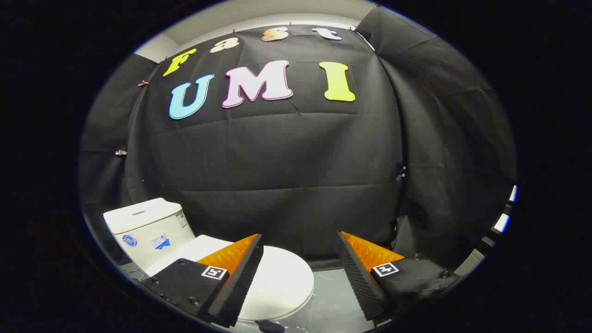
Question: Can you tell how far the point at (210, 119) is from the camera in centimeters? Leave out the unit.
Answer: 65

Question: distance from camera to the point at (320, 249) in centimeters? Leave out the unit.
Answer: 75

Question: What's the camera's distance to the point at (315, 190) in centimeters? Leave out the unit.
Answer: 71

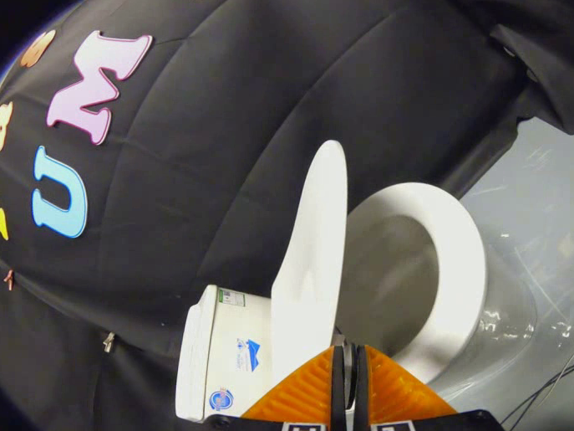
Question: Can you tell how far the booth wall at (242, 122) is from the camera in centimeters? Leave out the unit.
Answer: 67

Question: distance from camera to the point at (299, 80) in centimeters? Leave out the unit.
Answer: 61

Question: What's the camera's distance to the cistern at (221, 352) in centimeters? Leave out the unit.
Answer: 49

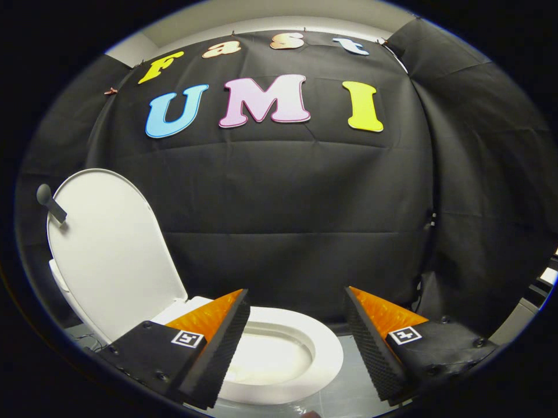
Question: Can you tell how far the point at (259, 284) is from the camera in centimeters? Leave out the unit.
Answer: 72

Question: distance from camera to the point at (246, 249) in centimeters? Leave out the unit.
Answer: 71

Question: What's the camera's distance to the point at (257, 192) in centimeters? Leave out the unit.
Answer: 70

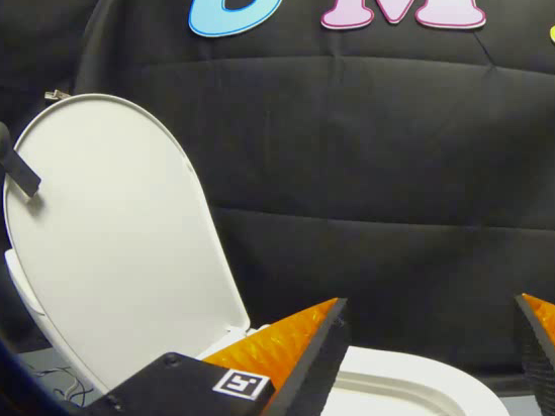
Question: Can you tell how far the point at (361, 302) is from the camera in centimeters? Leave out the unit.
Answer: 75

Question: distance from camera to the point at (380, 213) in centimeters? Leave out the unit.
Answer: 68

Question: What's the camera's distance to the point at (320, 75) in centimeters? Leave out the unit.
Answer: 67

